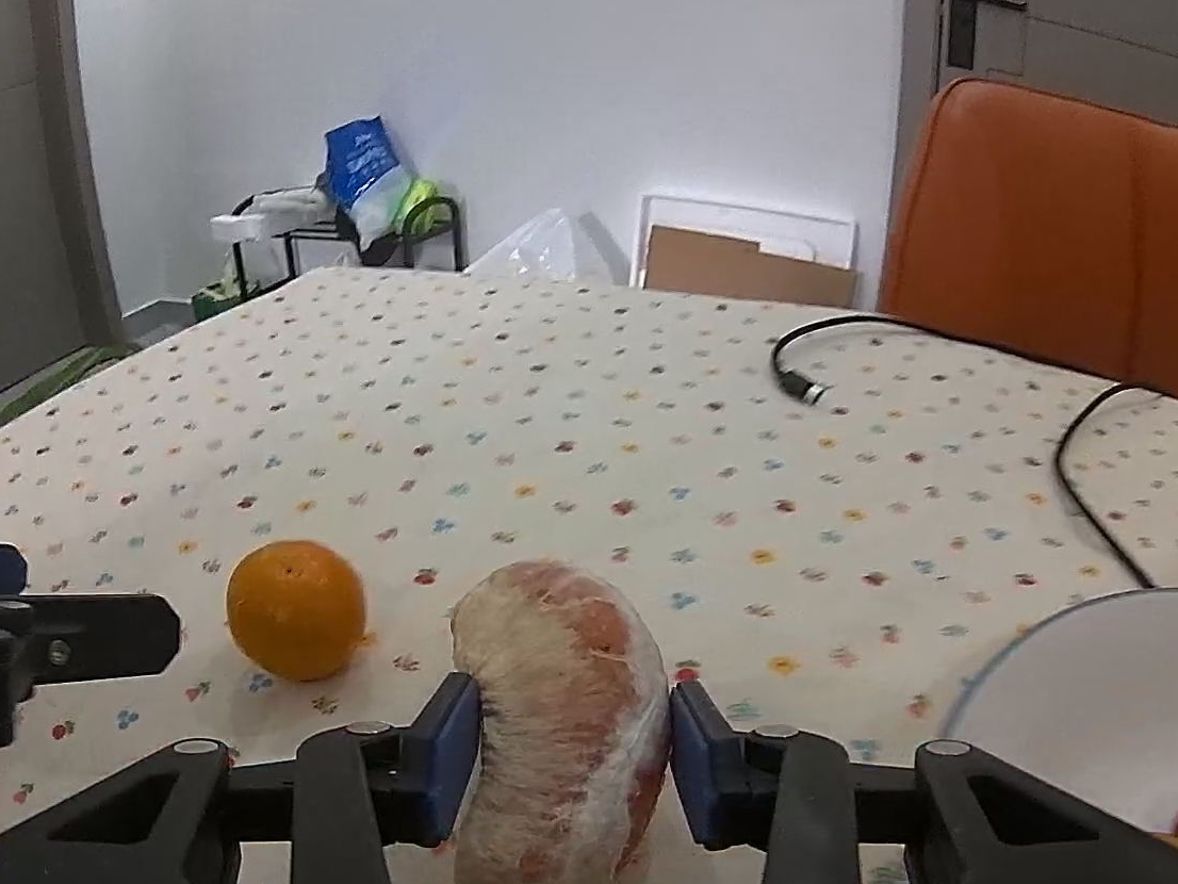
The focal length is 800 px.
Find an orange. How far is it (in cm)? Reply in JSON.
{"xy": [292, 601], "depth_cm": 19.6}
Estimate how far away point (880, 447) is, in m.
0.311
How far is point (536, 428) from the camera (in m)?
0.328
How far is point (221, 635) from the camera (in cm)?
22.6
